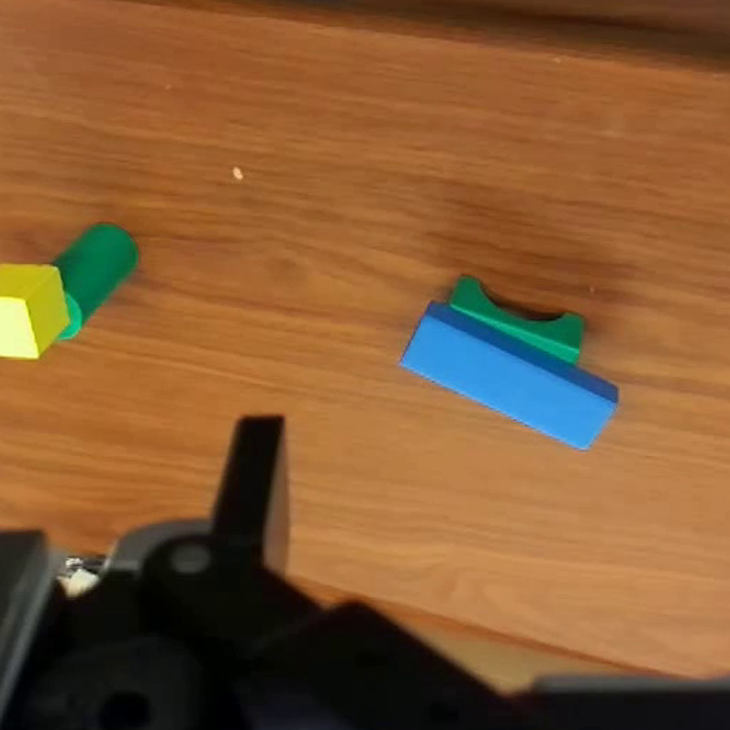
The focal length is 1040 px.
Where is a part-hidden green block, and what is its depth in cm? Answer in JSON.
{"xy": [517, 326], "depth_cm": 44.6}
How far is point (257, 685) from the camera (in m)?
0.093
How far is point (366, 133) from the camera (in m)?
0.448
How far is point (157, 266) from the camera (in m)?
0.510
